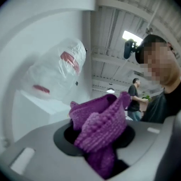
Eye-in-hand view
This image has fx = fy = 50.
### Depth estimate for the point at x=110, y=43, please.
~1.42 metres.

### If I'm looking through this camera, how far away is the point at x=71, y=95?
~1.23 metres.

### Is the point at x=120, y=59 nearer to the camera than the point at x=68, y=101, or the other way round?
The point at x=68, y=101.

